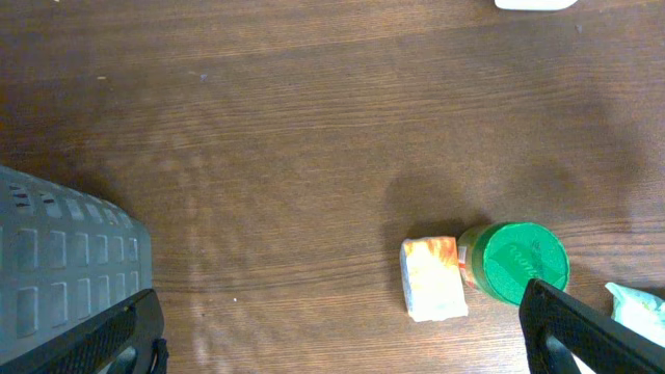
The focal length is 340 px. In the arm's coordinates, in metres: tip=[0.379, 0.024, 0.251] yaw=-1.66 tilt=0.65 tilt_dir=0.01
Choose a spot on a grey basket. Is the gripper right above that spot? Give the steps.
Grey basket: pixel (75, 245)
Going straight down, the gripper lands at: (351, 268)
Error right in the image ≈ -0.195 m
Error up in the image ≈ 0.019 m
Image right, in the arm's axes = (cos(yaw), sin(yaw)) = (cos(-1.66), sin(-1.66)) = (-0.089, -0.996)
Image up, in the arm's axes = (-sin(yaw), cos(yaw)) = (0.996, -0.089)
Move = error right × image right + error up × image up = -0.195 × (-0.089, -0.996) + 0.019 × (0.996, -0.089) = (0.036, 0.193) m
New position = tip + move = (0.379, 0.024) + (0.036, 0.193) = (0.415, 0.217) m
Distance to move = √(0.036² + 0.193²) = 0.196 m
Lined up (within 0.02 m)? 0.196 ≥ 0.02, so no
